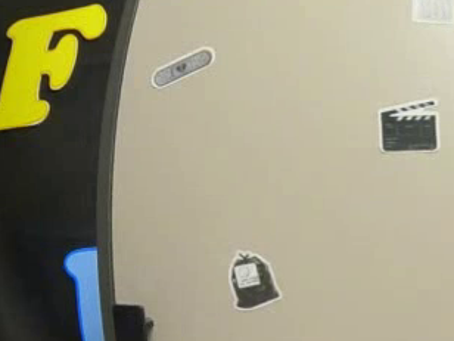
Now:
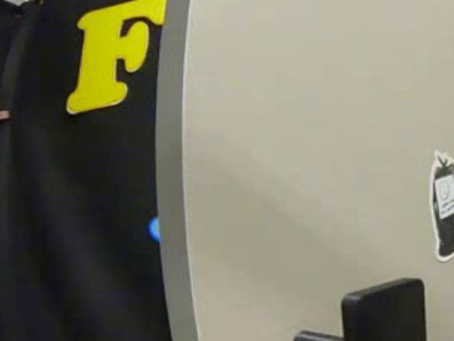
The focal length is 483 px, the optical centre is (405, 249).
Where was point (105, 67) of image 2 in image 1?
[29, 82]
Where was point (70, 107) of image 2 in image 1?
out of view
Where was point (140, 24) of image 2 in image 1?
[70, 37]
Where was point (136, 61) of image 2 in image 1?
[61, 78]
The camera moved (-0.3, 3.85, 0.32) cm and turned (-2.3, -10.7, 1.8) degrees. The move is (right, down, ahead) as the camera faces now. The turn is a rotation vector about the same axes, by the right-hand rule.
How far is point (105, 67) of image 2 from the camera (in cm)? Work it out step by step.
In image 1: (29, 82)
Lens distortion: too large to triangulate
Estimated depth ≈ 79.6 cm
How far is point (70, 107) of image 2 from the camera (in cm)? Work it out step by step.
In image 1: out of view, so can't triangulate
Estimated depth ≈ 80.2 cm
